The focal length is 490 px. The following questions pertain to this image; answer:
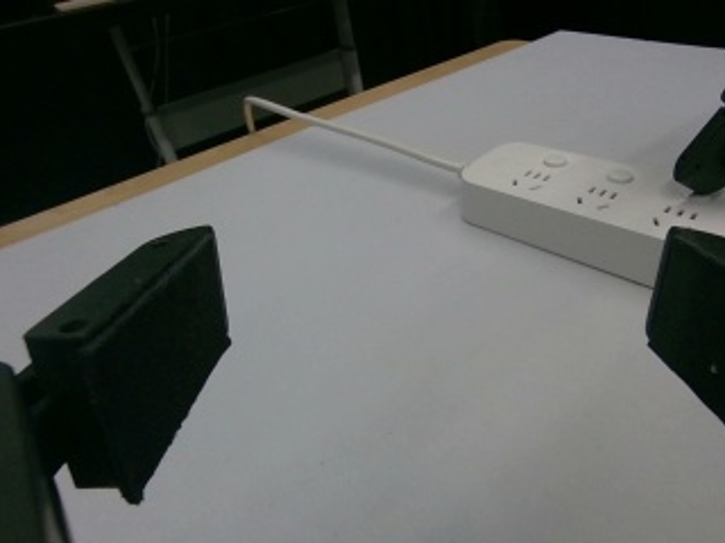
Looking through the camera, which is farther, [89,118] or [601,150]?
[89,118]

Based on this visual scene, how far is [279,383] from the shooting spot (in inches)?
9.69

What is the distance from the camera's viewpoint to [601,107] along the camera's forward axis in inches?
17.66

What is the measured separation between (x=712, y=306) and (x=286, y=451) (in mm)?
178

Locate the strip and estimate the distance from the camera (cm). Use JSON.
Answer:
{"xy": [601, 209], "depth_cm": 25.8}

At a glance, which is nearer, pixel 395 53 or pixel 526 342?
pixel 526 342

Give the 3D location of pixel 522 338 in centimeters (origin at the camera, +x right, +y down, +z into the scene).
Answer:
(7.9, 3.3, 23.7)

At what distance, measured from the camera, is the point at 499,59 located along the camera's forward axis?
618mm

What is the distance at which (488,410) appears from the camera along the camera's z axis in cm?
20.9

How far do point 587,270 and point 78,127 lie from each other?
181.9cm

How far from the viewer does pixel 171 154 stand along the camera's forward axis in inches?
58.79

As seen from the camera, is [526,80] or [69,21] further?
[69,21]

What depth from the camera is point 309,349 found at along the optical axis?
26.2 centimetres

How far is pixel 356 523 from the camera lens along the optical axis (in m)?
0.182

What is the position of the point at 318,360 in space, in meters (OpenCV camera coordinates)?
(-0.022, 0.046, 0.253)

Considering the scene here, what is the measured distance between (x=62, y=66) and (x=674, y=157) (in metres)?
1.772

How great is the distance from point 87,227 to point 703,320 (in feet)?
1.489

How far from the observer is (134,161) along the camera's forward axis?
1783mm
